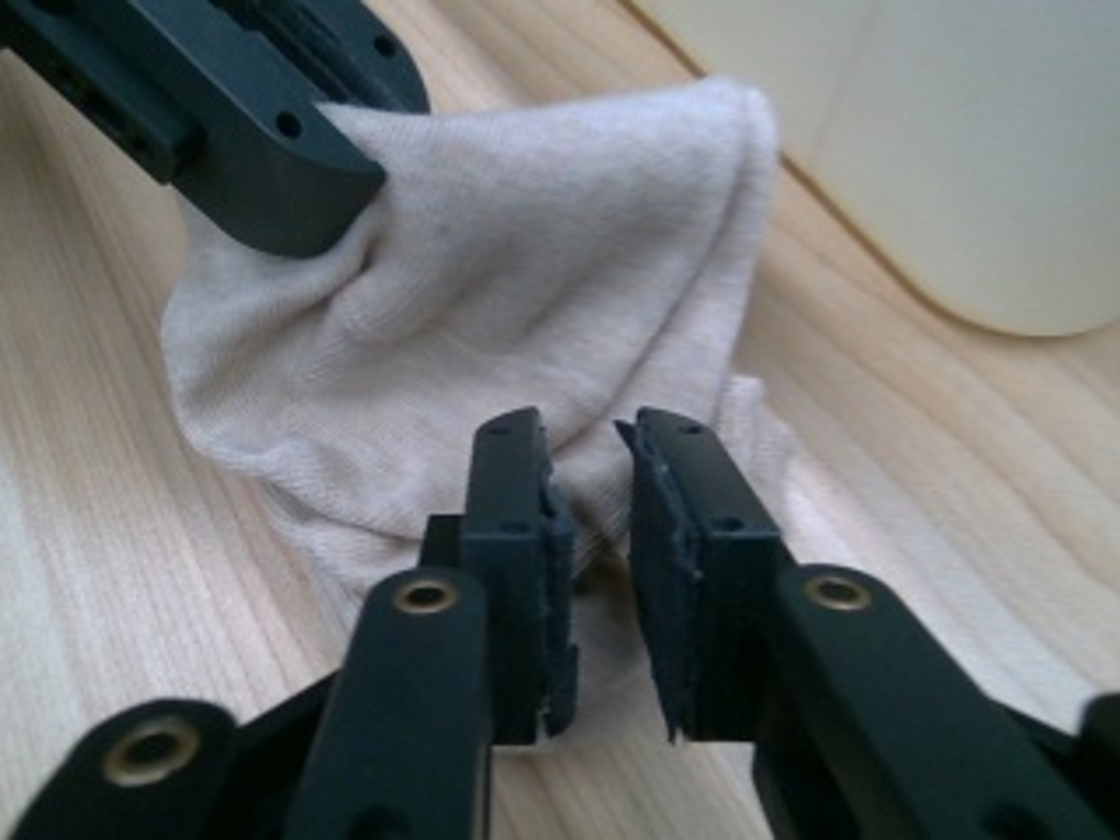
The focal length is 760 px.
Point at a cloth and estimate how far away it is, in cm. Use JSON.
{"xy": [533, 281], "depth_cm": 9.2}
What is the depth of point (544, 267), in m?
0.091
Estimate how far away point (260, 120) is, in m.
0.082
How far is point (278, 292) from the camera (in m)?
0.089
